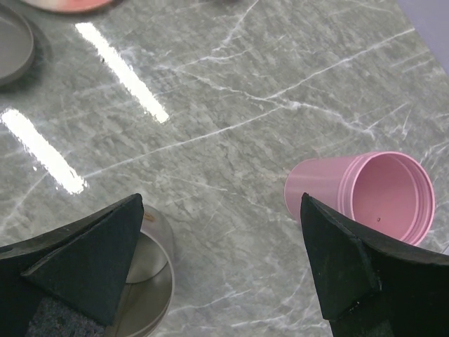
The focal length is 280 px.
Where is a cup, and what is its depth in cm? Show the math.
Pixel: (382, 189)
Opposite edges: (288, 175), (434, 204)
Apparent span = sqrt((434 - 288)^2 + (204 - 175)^2) = 149 px
True span: about 18.0 cm
Depth = focal length * true span / apparent span = 280 * 18.0 / 149 = 33.8 cm
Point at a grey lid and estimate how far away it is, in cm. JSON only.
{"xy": [16, 34], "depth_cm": 34.3}
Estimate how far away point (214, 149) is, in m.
0.40
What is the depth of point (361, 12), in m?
0.46
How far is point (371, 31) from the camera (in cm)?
46.2
